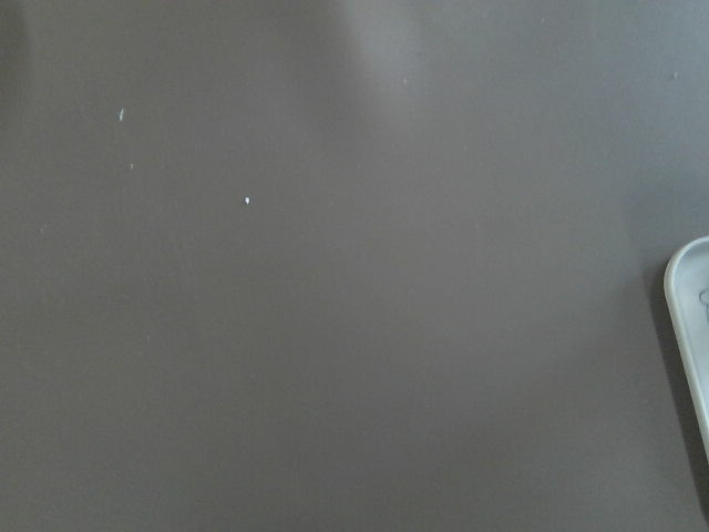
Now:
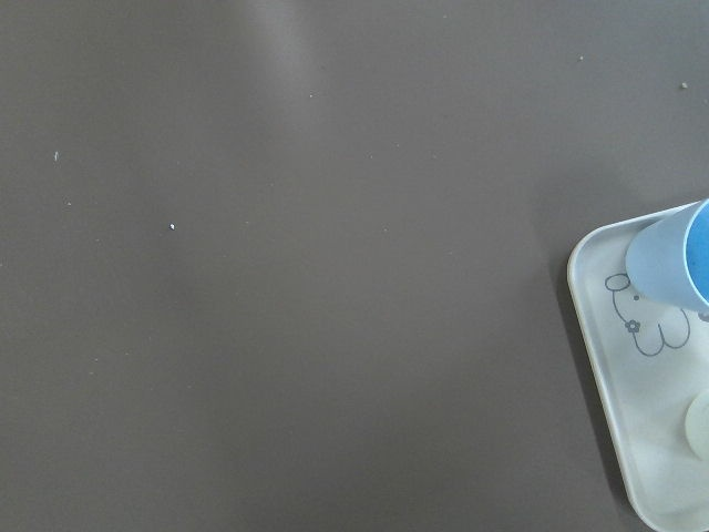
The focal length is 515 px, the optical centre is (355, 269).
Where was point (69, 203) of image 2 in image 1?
[132, 166]
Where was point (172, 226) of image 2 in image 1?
[246, 200]
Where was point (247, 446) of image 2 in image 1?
[315, 452]
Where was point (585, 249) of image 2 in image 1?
[682, 262]
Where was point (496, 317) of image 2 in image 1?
[589, 325]
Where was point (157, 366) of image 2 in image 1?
[218, 354]
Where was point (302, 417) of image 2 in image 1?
[379, 422]
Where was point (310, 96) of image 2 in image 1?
[404, 79]
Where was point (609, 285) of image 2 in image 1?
[704, 299]
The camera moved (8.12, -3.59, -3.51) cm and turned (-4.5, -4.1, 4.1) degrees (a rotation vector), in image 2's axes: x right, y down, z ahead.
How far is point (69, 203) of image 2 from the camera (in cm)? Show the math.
Same point in image 1: (132, 166)
Lens distortion: small
Corrected for the turn = (132, 166) rotated by (4.5, 4.1, -4.1) degrees = (163, 142)
Disparity in x = 163 - 69 = 94 px
Pixels from centre = 163 - 355 = -192 px
Depth = (focal length * move right - pixels from centre * move ahead) / disparity = (515 * 8.12 - (-192) * (-3.51)) / 94 = (4181.8 - 673.92) / 94 = 3507.88 / 94 = 37.3 cm
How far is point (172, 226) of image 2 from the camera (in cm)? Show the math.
Same point in image 1: (246, 200)
Lens distortion: small
Corrected for the turn = (246, 200) rotated by (4.5, 4.1, -4.1) degrees = (277, 166)
Disparity in x = 277 - 172 = 105 px
Pixels from centre = 277 - 355 = -78 px
Depth = (focal length * move right - pixels from centre * move ahead) / disparity = (515 * 8.12 - (-78) * (-3.51)) / 105 = (4181.8 - 273.78) / 105 = 3908.02 / 105 = 37.2 cm
